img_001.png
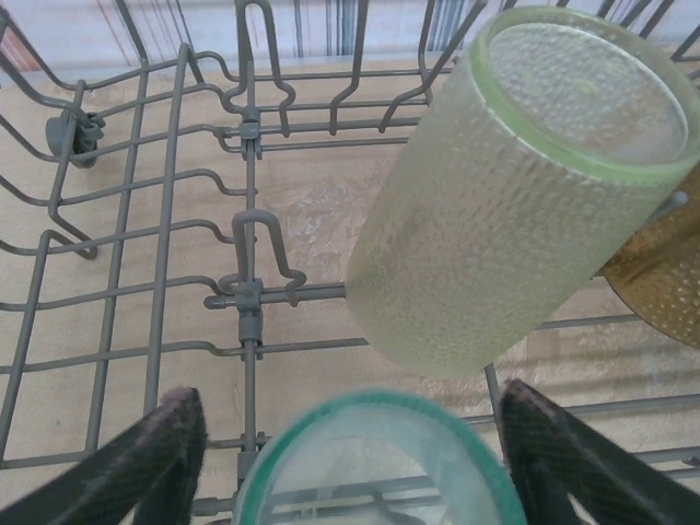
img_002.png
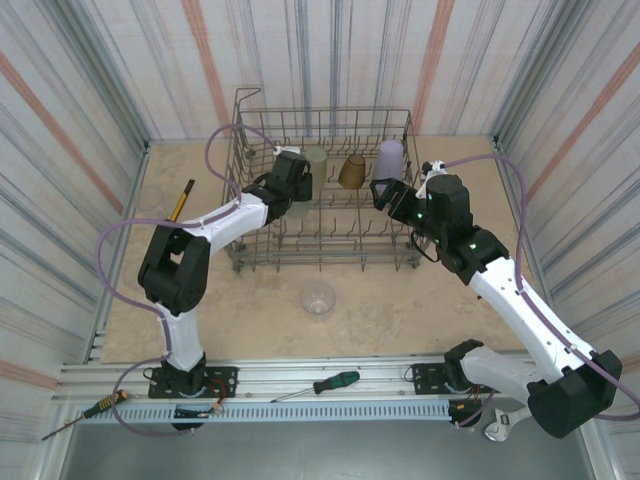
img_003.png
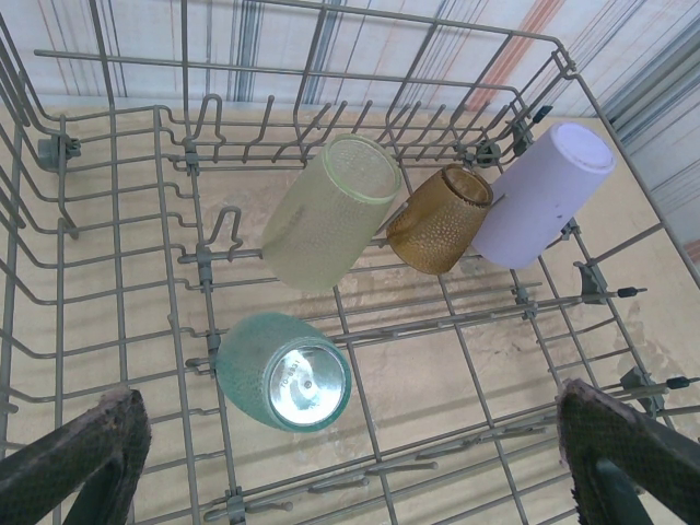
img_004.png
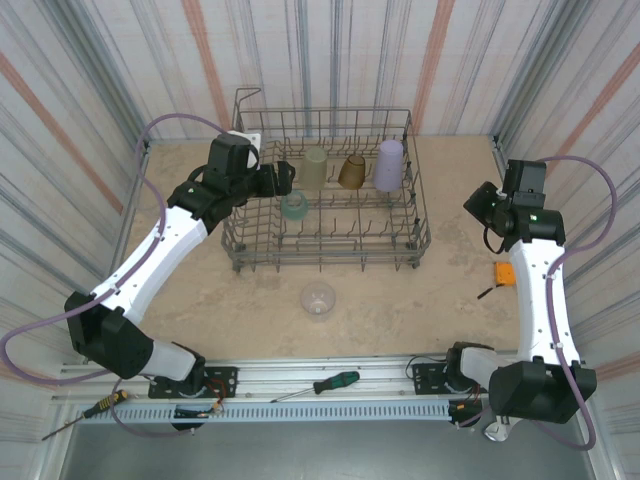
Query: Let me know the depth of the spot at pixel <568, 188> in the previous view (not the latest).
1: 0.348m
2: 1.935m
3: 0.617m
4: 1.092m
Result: 1
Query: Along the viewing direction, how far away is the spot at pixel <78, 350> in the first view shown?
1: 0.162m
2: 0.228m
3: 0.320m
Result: 2
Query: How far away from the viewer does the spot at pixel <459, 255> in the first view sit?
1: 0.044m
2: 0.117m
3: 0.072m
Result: 2
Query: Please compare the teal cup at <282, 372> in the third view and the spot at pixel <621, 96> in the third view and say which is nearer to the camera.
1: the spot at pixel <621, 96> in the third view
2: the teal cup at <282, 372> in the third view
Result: 2
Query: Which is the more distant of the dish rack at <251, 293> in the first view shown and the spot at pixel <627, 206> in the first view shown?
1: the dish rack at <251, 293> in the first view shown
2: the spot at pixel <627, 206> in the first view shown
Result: 1
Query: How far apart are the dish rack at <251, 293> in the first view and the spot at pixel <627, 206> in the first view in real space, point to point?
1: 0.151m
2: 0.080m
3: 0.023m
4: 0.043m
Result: 1
